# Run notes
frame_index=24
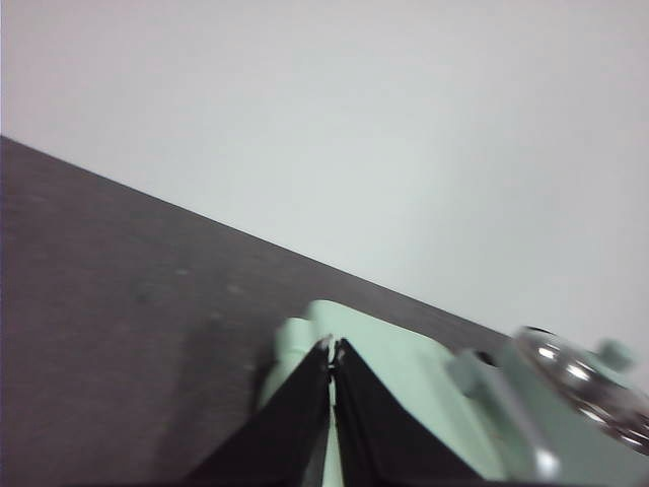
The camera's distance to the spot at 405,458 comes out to 7.0 centimetres.
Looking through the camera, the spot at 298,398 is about 8.9 centimetres away.
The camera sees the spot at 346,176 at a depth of 74.0 centimetres.
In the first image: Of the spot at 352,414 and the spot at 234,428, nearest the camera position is the spot at 352,414.
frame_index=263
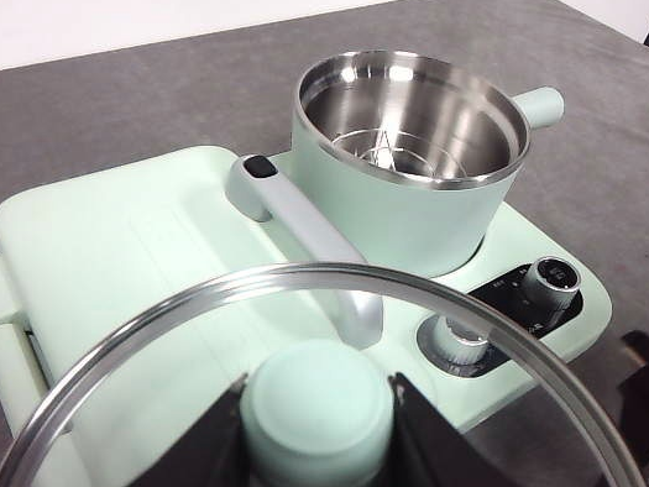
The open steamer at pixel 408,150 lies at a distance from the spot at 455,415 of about 21.7 centimetres.
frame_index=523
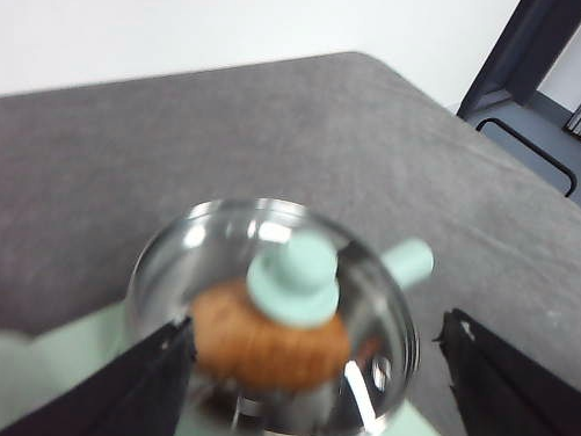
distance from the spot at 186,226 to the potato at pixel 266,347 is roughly 8.4 centimetres
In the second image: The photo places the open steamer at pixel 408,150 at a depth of 44.6 centimetres.
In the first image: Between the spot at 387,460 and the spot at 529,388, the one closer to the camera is the spot at 387,460.
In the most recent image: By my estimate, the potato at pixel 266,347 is 27.3 centimetres from the camera.
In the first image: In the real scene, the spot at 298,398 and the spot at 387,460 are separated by 2.4 centimetres, point to point.
